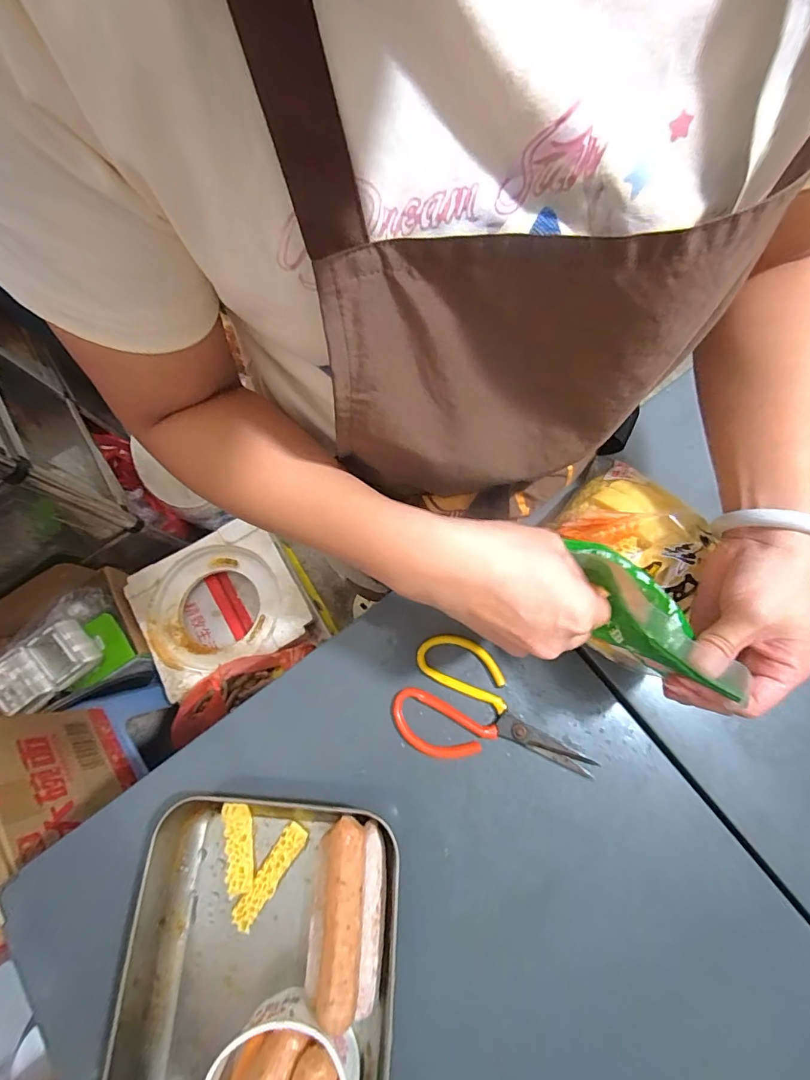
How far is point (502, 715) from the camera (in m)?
0.403
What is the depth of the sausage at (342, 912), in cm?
33.7
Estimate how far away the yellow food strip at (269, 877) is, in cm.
38.3
